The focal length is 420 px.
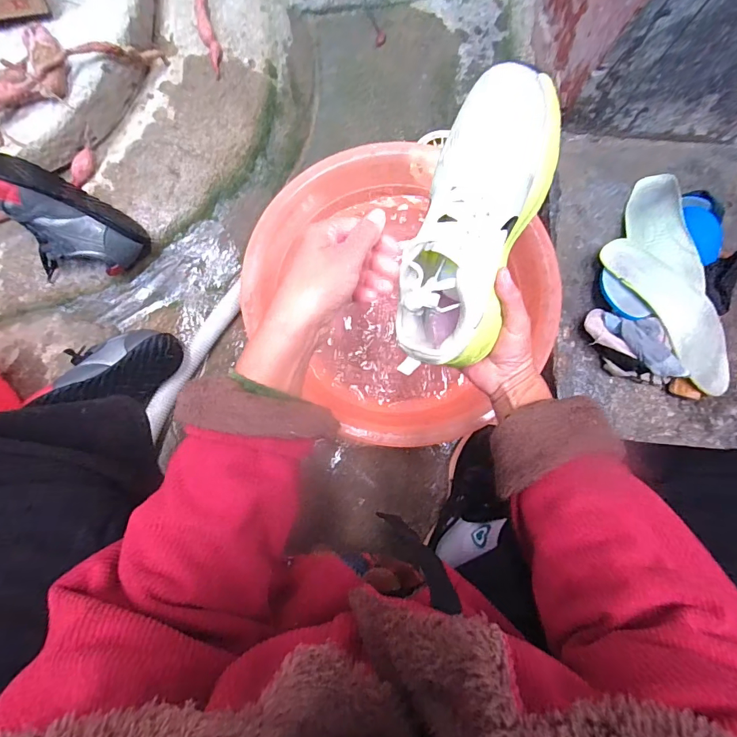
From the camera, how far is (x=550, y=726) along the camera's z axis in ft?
0.385

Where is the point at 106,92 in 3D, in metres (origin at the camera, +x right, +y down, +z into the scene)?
(-0.390, -0.410, 0.616)

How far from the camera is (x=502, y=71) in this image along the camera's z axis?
0.329 meters

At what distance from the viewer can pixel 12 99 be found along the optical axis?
55.4 centimetres

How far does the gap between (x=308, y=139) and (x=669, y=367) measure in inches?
28.16

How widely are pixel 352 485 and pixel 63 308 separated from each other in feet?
1.783

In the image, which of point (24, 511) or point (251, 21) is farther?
point (251, 21)

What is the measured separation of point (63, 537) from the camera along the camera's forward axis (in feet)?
0.903

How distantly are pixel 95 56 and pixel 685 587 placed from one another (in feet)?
2.989

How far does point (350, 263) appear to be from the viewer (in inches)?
11.88

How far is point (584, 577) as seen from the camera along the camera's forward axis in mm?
314

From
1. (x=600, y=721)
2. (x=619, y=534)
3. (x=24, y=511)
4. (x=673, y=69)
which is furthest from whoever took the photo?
(x=673, y=69)

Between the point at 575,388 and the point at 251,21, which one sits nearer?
the point at 575,388

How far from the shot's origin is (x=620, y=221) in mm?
640

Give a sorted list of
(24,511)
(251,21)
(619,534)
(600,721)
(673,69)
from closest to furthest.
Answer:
1. (600,721)
2. (24,511)
3. (619,534)
4. (673,69)
5. (251,21)

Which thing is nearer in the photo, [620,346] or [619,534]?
[619,534]

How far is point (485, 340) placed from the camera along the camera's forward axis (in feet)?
1.343

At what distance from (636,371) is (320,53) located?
801mm

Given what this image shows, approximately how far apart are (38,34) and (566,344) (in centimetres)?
84.9

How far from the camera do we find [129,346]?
1.994 ft

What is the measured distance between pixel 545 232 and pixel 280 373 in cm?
51.2

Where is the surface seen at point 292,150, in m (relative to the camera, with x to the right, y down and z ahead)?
(-0.142, -0.410, 0.783)

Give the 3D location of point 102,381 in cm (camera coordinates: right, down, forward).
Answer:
(-37.9, 1.8, 59.4)
